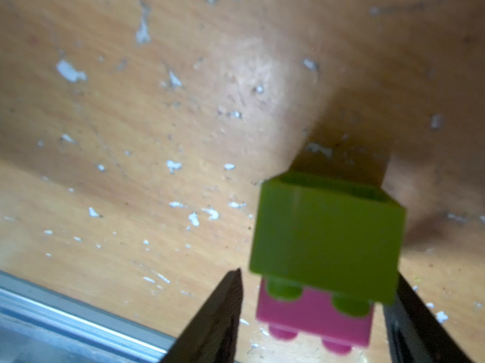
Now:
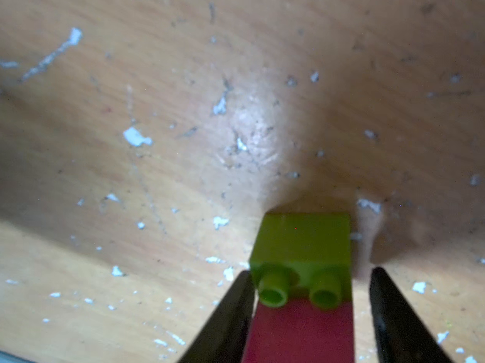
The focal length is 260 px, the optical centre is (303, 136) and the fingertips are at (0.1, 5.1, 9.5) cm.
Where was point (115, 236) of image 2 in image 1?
[82, 177]
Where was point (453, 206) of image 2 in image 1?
[412, 154]
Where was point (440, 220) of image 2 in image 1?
[399, 170]
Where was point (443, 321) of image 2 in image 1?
[411, 276]
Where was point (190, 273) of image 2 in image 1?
[158, 217]
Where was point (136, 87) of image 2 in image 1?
[52, 11]
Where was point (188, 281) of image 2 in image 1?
[159, 225]
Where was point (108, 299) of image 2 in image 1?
[94, 238]
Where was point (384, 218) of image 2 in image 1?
[338, 165]
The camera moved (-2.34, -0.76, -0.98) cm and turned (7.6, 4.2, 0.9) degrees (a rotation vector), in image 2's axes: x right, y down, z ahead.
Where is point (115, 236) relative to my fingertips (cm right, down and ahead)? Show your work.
Same point in image 1: (82, 177)
Lens distortion: small
With the camera's turn undone = (82, 177) rotated by (-7.6, -4.2, -0.9) degrees = (40, 222)
Parallax in x = 40 - 115 = -75 px
Pixels from centre = 40 - 303 = -263 px
Depth = (focal length · move right - pixels from centre · move ahead) / parallax = (260 · (-2.34) - (-263) · (-0.98)) / (-75) = (-608.4 - 257.74) / (-75) = -866.14 / (-75) = 11.5 cm
Right of the camera ≈ -8.4 cm
Down from the camera ≈ 4.1 cm
From the fingertips = (right, down, depth) - fingertips = (-8.4, 4.1, 11.5) - (0.1, 5.1, 9.5) = (-8.5, -1.0, 2.0) cm
Between the fingers? no
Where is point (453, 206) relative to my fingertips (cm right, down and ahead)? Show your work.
Same point in image 1: (412, 154)
Lens distortion: small
With the camera's turn undone = (412, 154) rotated by (-7.6, -4.2, -0.9) degrees = (392, 187)
Parallax in x = 392 - 453 = -61 px
Pixels from centre = 392 - 303 = 89 px
Depth = (focal length · move right - pixels from centre · move ahead) / parallax = (260 · (-2.34) - 89 · (-0.98)) / (-61) = (-608.4 - (-87.22)) / (-61) = -521.18 / (-61) = 8.5 cm
Right of the camera = (x - centre x) · depth / focal length = (453 - 303) · 8.5 / 260 = 4.9 cm
Down from the camera = (y - centre y) · depth / focal length = (206 - 136) · 8.5 / 260 = 2.3 cm
From the fingertips = (right, down, depth) - fingertips = (4.9, 2.3, 8.5) - (0.1, 5.1, 9.5) = (4.8, -2.8, -1.0) cm
Between the fingers? no
